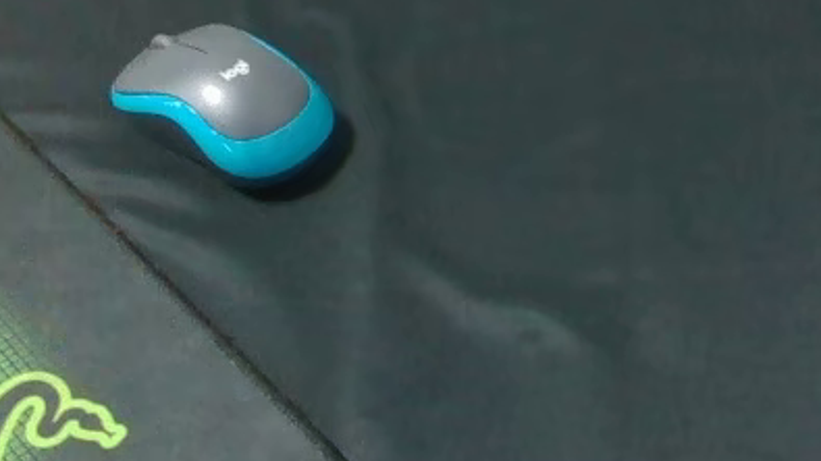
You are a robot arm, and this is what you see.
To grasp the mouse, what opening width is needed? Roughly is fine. About 2 inches.
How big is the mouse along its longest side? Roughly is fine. About 3 inches.
